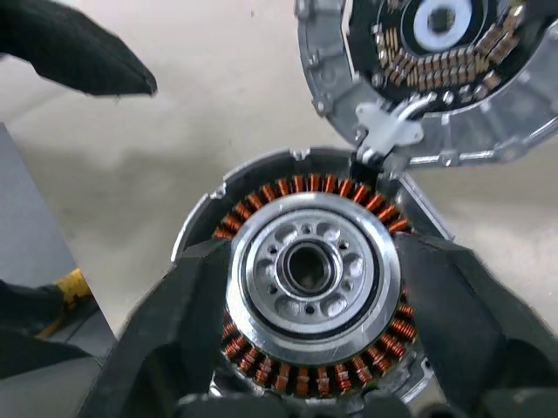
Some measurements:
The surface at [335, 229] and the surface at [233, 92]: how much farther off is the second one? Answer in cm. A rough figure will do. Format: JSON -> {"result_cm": 8}
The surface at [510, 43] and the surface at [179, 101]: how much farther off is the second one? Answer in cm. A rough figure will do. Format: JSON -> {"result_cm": 10}
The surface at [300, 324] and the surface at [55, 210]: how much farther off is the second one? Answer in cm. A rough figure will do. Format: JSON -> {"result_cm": 7}
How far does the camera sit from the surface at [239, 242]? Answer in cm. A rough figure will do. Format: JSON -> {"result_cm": 12}
